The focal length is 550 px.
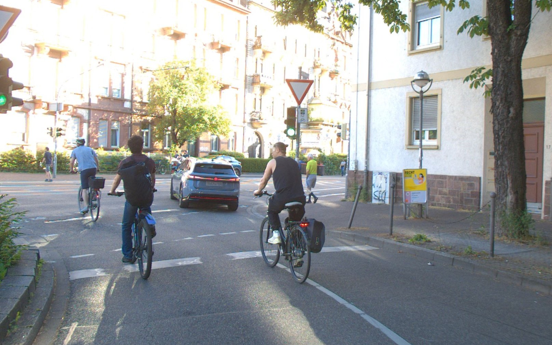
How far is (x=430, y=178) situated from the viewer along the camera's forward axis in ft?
56.8

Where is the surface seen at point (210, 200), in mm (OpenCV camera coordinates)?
(-1969, 794, 16645)

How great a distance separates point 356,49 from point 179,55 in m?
31.8

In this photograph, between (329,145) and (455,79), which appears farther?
(329,145)

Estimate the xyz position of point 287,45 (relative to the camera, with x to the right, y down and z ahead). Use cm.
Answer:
(136, -1399, 6347)

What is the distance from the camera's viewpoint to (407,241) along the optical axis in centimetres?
1053

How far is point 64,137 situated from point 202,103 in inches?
396

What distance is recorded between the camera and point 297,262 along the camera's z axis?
722 cm

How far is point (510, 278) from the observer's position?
307 inches

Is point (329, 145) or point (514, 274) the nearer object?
point (514, 274)

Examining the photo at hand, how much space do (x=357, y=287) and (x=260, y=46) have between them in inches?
2065

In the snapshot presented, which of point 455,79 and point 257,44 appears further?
point 257,44

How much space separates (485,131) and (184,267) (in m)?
10.9

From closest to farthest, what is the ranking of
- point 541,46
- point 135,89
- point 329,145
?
point 541,46, point 135,89, point 329,145

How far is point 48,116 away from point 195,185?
26.9m

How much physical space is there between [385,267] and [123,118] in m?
38.8

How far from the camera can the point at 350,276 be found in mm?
7421

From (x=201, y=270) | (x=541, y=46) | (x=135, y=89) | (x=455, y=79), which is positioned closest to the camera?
(x=201, y=270)

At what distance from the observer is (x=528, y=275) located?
7.54 metres

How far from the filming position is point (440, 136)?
17034 millimetres

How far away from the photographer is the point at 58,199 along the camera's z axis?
17.9 meters

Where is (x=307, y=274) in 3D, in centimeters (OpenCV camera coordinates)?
(42, 131, 747)

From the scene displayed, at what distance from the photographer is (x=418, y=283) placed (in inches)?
285
